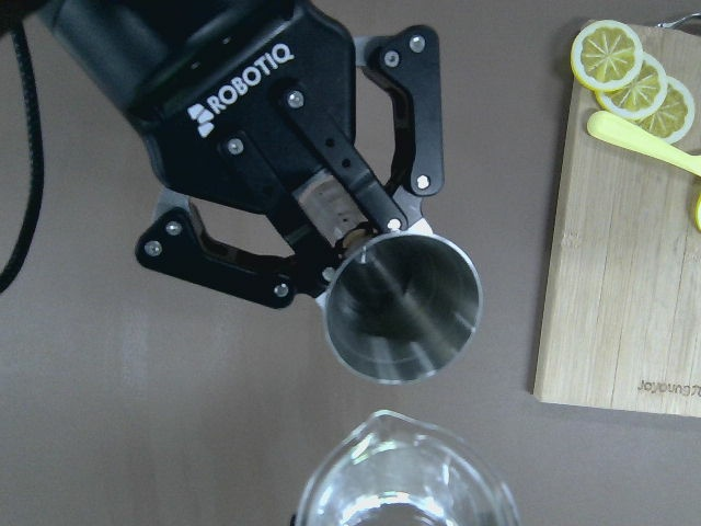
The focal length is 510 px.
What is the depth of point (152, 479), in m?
0.459
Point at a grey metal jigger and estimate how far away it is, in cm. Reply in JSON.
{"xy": [402, 301], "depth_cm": 18.4}
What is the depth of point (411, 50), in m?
0.177
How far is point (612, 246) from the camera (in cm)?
43.4
